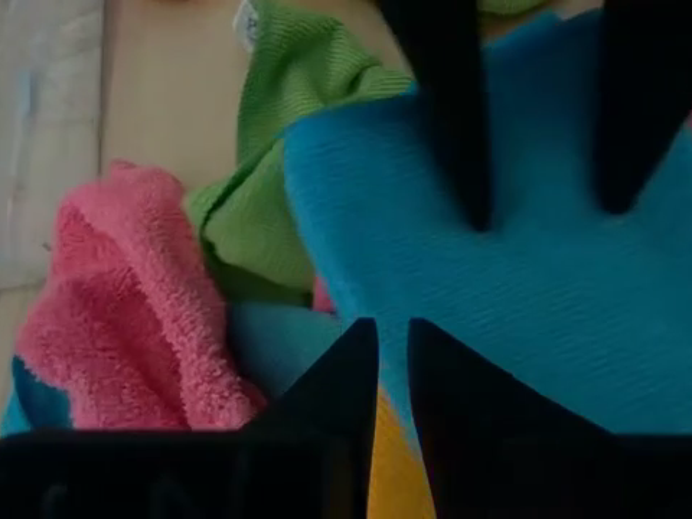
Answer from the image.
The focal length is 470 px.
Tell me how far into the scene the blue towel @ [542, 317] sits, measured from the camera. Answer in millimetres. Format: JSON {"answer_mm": 109}
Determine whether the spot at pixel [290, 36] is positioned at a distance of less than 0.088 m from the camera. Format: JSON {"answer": false}
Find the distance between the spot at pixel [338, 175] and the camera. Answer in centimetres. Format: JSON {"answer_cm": 11.7}
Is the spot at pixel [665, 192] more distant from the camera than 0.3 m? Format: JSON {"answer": false}
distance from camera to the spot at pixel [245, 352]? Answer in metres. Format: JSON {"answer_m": 0.154}
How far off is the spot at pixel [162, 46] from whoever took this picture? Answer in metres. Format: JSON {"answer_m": 0.247}
